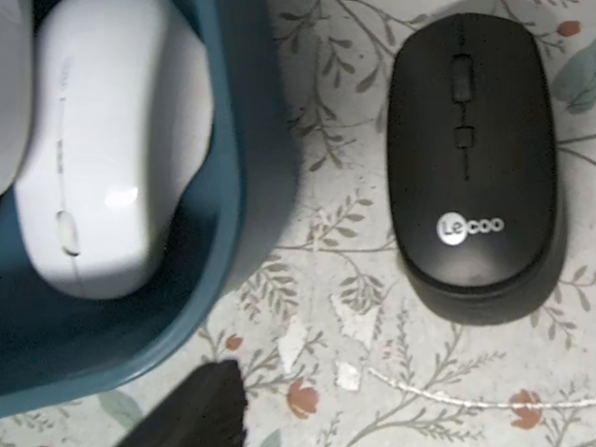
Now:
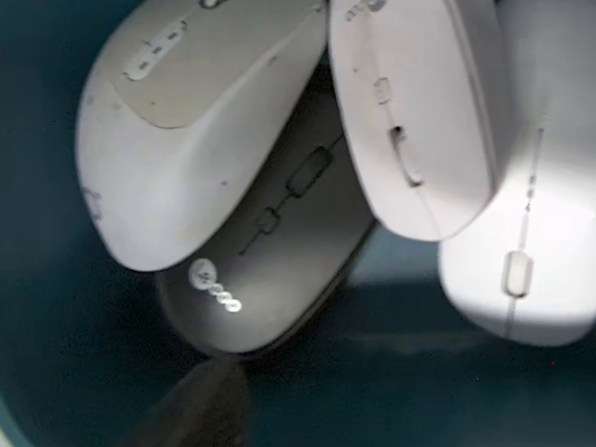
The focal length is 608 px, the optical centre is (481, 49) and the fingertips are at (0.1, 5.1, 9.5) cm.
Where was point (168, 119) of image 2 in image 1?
out of view
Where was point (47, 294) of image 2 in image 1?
out of view
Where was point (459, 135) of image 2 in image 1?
out of view
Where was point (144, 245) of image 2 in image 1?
out of view
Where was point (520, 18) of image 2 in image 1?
[60, 11]
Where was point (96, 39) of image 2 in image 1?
out of view
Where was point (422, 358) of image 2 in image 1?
[33, 332]
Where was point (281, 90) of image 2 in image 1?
out of view
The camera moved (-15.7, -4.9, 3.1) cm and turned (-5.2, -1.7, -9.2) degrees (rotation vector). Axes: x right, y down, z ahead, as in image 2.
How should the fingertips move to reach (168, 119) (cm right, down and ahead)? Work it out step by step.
Match in image 1: out of view, so can't triangulate
Depth by eye ~ 18.1 cm
Right of the camera ~ -9.3 cm
Down from the camera ~ 1.9 cm
Offset = (right, down, depth) - fingertips = (-9.3, 1.9, 18.1) - (0.1, 5.1, 9.5) = (-9.4, -3.2, 8.6) cm
Between the fingers? no
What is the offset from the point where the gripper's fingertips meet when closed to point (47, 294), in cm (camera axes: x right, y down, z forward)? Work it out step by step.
Match in image 1: out of view, so can't triangulate
Depth by eye ~ 19.2 cm
Right of the camera ~ -13.7 cm
Down from the camera ~ 7.2 cm
Offset = (right, down, depth) - fingertips = (-13.7, 7.2, 19.2) - (0.1, 5.1, 9.5) = (-13.8, 2.1, 9.7) cm
Between the fingers? no
